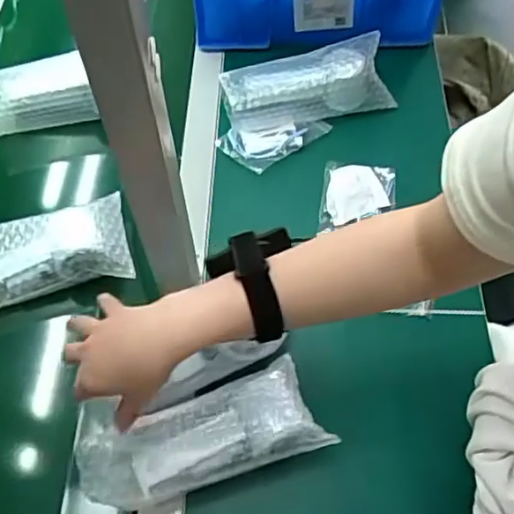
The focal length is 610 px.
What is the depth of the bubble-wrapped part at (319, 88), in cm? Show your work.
Endpoints: (225, 109), (377, 72)
Physical span ≈ 19.9 cm
Apparent span = √((377 − 225)² + (109 − 72)²) = 156 px
Distance from the camera = focal length × physical span ÷ apparent span = 610 × 19.9 ÷ 156 = 77.8 cm
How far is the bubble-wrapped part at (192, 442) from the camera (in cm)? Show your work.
Endpoints: (76, 470), (308, 408)
Physical span ≈ 20.5 cm
Apparent span = √((308 − 76)² + (470 − 408)²) = 240 px
Distance from the camera = focal length × physical span ÷ apparent span = 610 × 20.5 ÷ 240 = 52.1 cm
